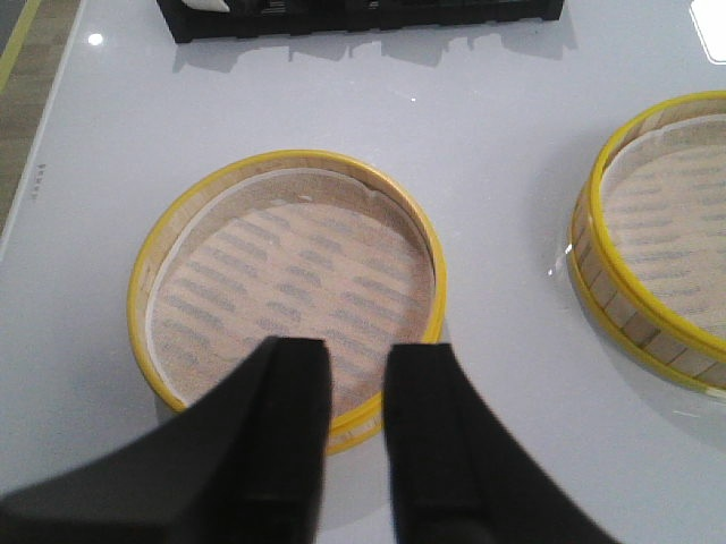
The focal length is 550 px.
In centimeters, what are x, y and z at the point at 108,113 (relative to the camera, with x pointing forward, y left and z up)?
(56.2, 25.6, 13.3)

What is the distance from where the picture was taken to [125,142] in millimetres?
542

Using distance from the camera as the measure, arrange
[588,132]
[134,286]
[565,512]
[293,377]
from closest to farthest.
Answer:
1. [565,512]
2. [293,377]
3. [134,286]
4. [588,132]

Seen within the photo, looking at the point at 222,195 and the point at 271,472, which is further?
the point at 222,195

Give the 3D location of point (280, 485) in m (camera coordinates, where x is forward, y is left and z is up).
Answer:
(0.076, 0.011, -0.033)

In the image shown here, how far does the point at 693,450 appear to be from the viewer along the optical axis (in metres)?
0.368

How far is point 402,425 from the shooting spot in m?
0.086

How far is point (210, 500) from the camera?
2.66 inches

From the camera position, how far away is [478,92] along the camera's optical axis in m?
0.535

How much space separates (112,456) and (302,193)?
1.311 feet

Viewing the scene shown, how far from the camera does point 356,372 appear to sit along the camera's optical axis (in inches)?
15.39

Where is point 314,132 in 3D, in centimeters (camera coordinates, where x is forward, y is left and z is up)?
(53.1, 4.7, 11.0)

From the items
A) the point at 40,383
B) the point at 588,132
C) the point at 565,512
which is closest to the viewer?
the point at 565,512

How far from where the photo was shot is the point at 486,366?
408mm

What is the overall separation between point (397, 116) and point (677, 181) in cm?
24.3

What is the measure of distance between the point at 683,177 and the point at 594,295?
12.2 cm

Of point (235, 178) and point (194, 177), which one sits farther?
point (194, 177)

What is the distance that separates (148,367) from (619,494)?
1.036 feet

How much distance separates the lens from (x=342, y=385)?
38.7 cm

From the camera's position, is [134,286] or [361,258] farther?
[361,258]

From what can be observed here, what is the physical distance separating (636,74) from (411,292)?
31.7cm

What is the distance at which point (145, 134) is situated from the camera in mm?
545

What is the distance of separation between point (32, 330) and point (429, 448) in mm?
465
